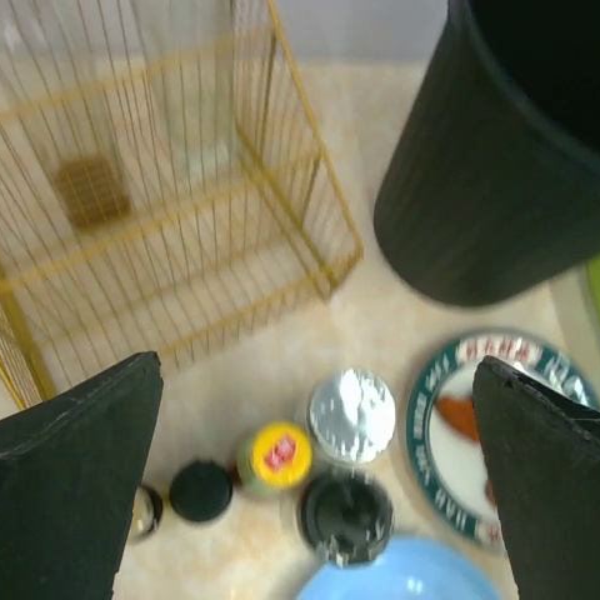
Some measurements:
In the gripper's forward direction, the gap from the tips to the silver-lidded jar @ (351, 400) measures 3.5 in.
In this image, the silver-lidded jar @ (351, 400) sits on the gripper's right.
